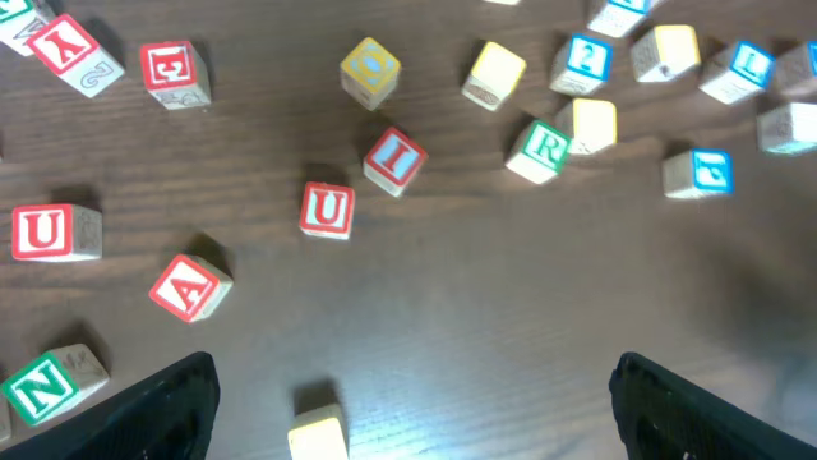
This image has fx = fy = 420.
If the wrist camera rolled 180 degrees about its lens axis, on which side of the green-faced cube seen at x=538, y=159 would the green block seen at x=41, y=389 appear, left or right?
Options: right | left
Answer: right
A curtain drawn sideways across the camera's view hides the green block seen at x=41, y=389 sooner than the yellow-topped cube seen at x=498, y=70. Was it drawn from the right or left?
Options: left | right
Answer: left
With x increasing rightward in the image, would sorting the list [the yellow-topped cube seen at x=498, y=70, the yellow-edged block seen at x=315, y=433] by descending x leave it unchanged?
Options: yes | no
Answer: yes
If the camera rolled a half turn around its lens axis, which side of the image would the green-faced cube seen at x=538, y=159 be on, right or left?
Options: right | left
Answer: left
